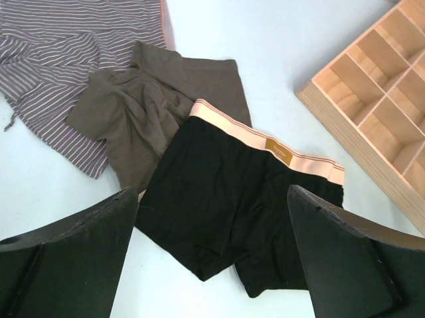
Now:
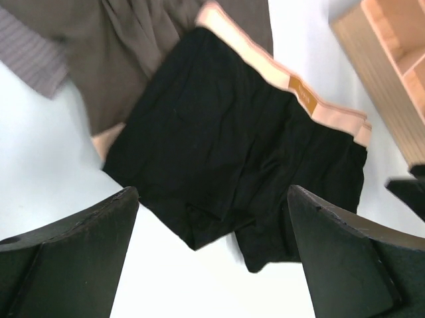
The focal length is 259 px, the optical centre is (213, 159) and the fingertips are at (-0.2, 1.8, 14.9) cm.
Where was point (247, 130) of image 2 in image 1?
[235, 184]
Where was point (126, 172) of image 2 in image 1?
[148, 225]
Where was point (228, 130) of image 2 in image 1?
[219, 186]
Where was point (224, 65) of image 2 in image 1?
[212, 141]
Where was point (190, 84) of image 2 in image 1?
[188, 158]
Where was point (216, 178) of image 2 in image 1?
[215, 223]
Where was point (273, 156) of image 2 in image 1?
[259, 201]
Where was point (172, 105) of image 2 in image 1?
[177, 174]
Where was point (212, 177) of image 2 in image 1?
[211, 222]
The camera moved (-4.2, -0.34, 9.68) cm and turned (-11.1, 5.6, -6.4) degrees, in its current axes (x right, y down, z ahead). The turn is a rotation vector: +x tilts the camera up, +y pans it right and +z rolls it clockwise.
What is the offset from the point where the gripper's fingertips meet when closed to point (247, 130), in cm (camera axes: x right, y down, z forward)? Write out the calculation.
Same point in image 1: (235, 184)
Lens distortion: small
Without the rotation = (235, 184) rotated by (11.1, -5.6, 6.4) degrees = (209, 135)
Shift in x = 209 - 247 = -38 px
Pixels from centre = 209 - 213 = -4 px
Depth = (focal length × move right - pixels from centre × move ahead) / shift = (259 × (-4.2) - (-4) × 9.68) / (-38) = (-1087.8 - (-38.72)) / (-38) = -1049.08 / (-38) = 27.6 cm
Right of the camera = (x - centre x) × depth / focal length = (247 - 213) × 27.6 / 259 = 3.6 cm
Down from the camera = (y - centre y) × depth / focal length = (130 - 159) × 27.6 / 259 = -3.1 cm
Offset = (right, down, depth) - fingertips = (3.6, -3.1, 27.6) - (-0.2, 1.8, 14.9) = (3.8, -4.9, 12.7) cm
Between the fingers? no
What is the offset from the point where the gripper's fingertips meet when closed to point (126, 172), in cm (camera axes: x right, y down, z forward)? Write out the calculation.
Same point in image 1: (148, 225)
Lens distortion: small
Without the rotation = (148, 225) rotated by (11.1, -5.6, 6.4) degrees = (118, 166)
Shift in x = 118 - 126 = -8 px, too small to triangulate
Estimated depth ≈ 23.9 cm
Right of the camera = (x - centre x) × depth / focal length = (126 - 213) × 23.9 / 259 = -8.0 cm
Down from the camera = (y - centre y) × depth / focal length = (172 - 159) × 23.9 / 259 = 1.2 cm
Offset = (right, down, depth) - fingertips = (-8.0, 1.2, 23.9) - (-0.2, 1.8, 14.9) = (-7.8, -0.6, 9.0) cm
Between the fingers? no
